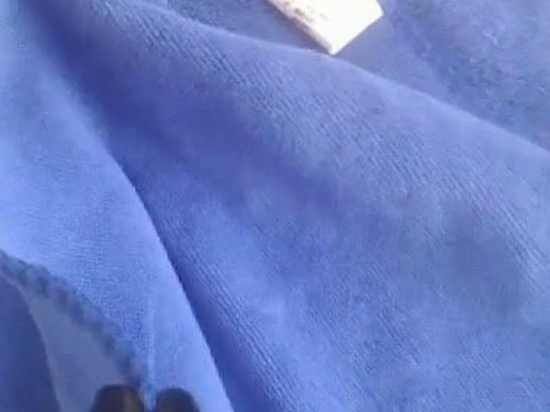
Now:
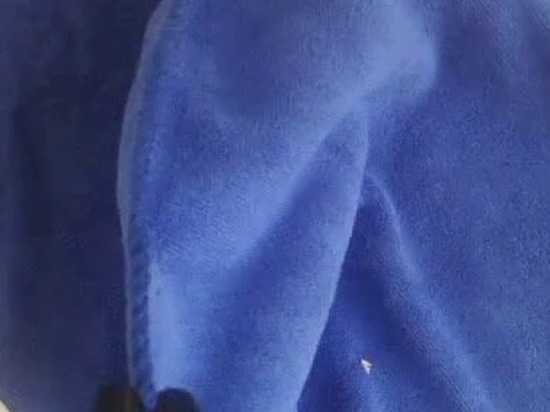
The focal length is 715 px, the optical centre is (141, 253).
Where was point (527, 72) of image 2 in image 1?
[546, 257]
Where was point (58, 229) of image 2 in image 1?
out of view
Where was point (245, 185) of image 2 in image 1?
out of view
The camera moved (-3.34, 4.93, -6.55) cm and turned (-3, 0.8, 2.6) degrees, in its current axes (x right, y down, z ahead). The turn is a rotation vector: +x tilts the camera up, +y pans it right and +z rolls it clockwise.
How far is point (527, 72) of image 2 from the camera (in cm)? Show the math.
Same point in image 1: (546, 257)
Lens distortion: small
Without the rotation = (546, 257) rotated by (3, -0.8, -2.6) degrees = (533, 202)
Parallax in y = 202 - 72 = 130 px
Pixels from centre = 202 - 253 = -51 px
Depth = (focal length * move down - pixels from centre * move ahead) / parallax = (715 * 4.93 - (-51) * (-6.55)) / 130 = (3524.95 - 334.05) / 130 = 3190.9 / 130 = 24.5 cm
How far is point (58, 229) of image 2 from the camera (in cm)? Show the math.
Same point in image 1: out of view, so can't triangulate
Depth by eye ~ 27.7 cm
